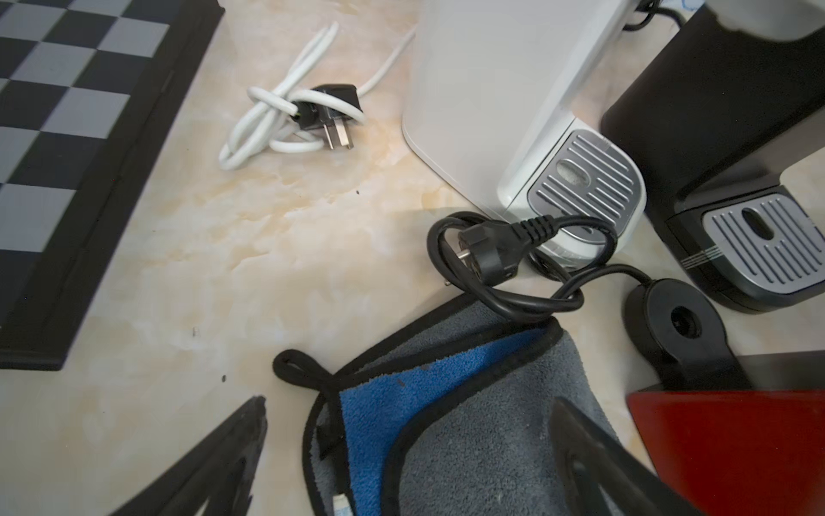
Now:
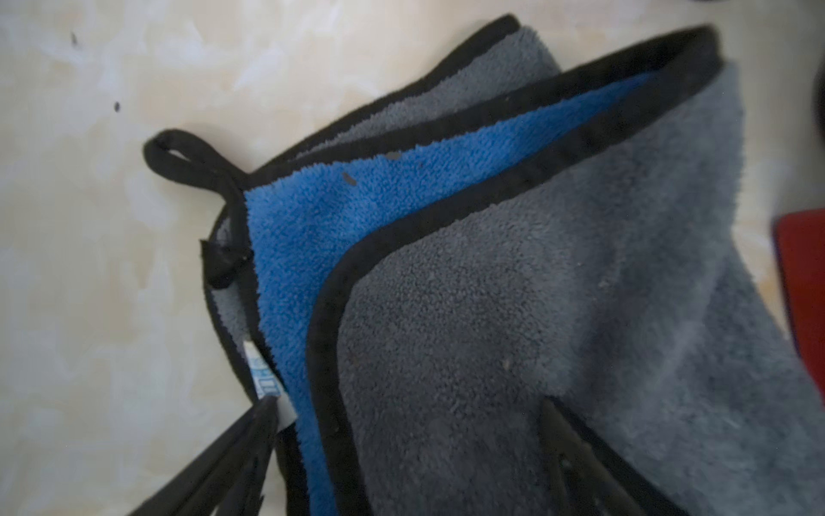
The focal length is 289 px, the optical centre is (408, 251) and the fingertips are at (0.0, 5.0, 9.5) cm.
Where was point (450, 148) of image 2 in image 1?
[454, 360]
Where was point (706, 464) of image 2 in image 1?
out of view
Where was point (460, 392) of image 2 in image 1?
out of view
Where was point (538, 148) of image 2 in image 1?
[498, 360]
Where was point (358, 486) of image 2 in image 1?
out of view
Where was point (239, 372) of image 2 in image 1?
out of view
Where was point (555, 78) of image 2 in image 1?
[502, 324]
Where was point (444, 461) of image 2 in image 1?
out of view
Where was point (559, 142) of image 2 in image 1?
[506, 359]
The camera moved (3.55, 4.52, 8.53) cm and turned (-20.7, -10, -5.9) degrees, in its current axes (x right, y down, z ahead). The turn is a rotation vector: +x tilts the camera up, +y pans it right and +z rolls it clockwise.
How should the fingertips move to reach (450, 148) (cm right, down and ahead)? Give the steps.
Match in image 1: (454, 360)
Lens distortion: small, but non-square pixels can throw off triangulation
Estimated depth: about 10.2 cm
Right of the camera: about 1.5 cm
Down from the camera: about -3.4 cm
From the fingertips = (right, down, depth) - fingertips = (1.5, -3.4, 10.2) - (0.0, 5.0, 9.5) = (1.5, -8.4, 0.7) cm
Would closing now pinch that exact spot? no
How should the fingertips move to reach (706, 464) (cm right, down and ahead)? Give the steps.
Match in image 1: out of view, so can't triangulate
Estimated depth: about 8.9 cm
Right of the camera: about 9.1 cm
Down from the camera: about 6.2 cm
From the fingertips = (right, down, depth) - fingertips = (9.1, 6.2, 8.9) - (0.0, 5.0, 9.5) = (9.1, 1.2, -0.6) cm
Would closing now pinch that exact spot? no
